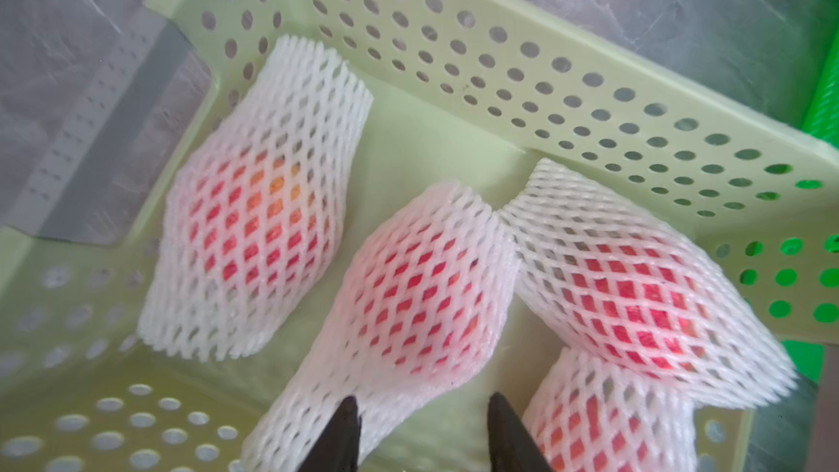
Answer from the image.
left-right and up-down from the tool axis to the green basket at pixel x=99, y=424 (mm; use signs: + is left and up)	[124, -31]
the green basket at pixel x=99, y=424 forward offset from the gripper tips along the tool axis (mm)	17
